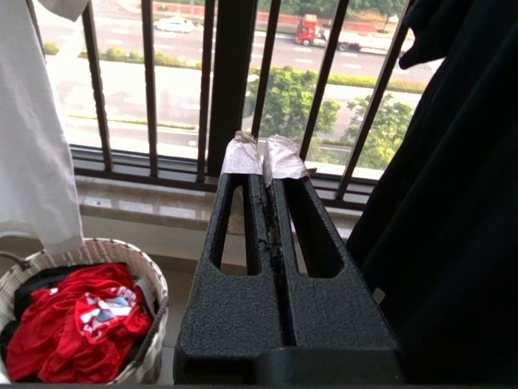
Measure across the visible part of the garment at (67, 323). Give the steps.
Actual size: about 25.6 cm
Opposite edges: (20, 323), (150, 323)
Apparent size = 150 - 20 = 130 px
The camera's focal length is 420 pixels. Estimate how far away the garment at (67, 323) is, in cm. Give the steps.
Depth = focal length * actual size / apparent size = 420 * 25.6 / 130 = 82.7 cm
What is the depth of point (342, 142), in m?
1.032
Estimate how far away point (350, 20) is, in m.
0.795
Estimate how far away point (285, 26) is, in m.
0.829
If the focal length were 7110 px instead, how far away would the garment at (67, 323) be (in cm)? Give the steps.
Depth = focal length * actual size / apparent size = 7110 * 25.6 / 130 = 1400.1 cm
